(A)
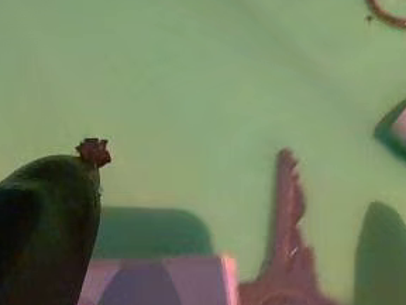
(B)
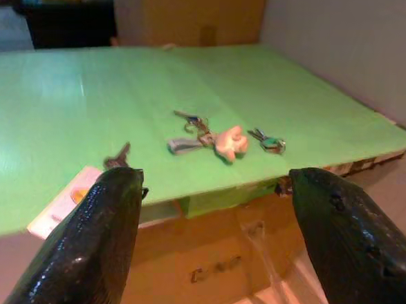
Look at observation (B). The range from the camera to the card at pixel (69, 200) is 0.260 m.
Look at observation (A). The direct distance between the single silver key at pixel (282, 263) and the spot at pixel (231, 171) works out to 0.026 m.
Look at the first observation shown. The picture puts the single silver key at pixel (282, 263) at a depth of 0.125 m.
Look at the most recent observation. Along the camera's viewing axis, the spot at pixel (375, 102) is 0.511 m out.
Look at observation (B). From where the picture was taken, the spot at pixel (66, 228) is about 0.061 m away.
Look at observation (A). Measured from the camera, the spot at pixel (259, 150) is 0.143 m away.
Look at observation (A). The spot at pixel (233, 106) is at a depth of 0.150 m.
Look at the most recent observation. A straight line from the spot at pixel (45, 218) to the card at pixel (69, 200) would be 0.025 m long.
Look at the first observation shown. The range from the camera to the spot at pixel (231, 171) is 0.139 m.
